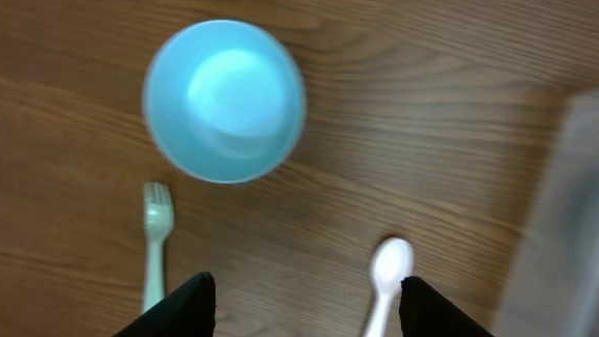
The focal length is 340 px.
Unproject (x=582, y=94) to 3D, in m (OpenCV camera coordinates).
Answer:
(0.235, -0.061, 0.268)

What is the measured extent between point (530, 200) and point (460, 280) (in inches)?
3.66

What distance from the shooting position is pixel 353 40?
28.1 centimetres

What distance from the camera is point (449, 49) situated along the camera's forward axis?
274mm

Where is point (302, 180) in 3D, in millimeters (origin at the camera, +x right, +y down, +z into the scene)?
(3, 11, 302)

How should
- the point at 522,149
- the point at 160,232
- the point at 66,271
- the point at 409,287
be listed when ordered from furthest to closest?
the point at 66,271, the point at 160,232, the point at 522,149, the point at 409,287

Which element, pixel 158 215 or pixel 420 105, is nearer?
pixel 420 105

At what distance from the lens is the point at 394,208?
0.975 ft

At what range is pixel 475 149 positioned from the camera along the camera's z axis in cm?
28.3

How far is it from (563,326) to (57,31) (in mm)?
531

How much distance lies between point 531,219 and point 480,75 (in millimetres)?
134

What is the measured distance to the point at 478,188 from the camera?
11.31 inches

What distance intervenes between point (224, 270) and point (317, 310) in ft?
0.317

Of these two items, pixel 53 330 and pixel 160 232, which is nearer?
pixel 160 232

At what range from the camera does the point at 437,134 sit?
0.934 feet

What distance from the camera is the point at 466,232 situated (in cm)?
29.3

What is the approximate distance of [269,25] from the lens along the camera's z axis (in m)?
0.287

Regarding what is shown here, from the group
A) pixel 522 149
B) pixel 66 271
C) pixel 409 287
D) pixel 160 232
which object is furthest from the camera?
pixel 66 271

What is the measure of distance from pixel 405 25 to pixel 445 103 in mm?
73

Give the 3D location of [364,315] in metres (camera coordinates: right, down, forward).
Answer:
(0.061, 0.139, 0.314)

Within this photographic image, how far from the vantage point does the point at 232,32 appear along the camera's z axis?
0.882ft

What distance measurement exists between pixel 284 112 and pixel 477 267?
0.726ft

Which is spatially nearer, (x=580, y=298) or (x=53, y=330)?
(x=580, y=298)
